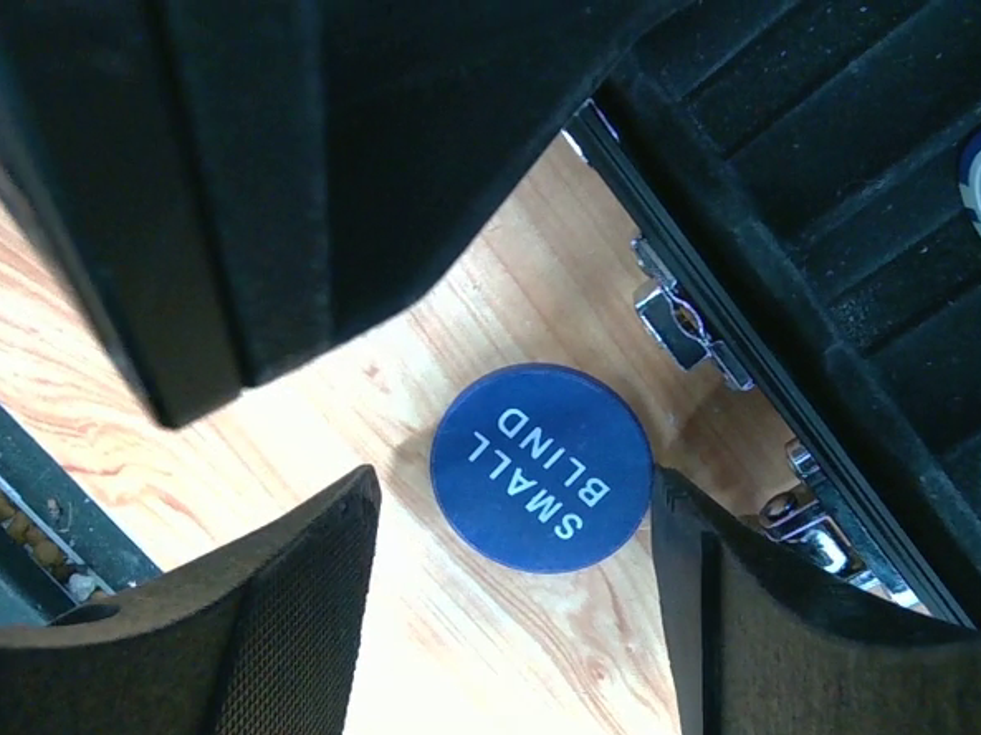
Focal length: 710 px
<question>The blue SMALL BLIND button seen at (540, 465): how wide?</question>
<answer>4.7 cm</answer>
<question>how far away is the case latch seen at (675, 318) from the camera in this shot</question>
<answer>10.6 cm</answer>
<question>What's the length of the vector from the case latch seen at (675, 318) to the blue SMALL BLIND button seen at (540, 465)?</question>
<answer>5.5 cm</answer>
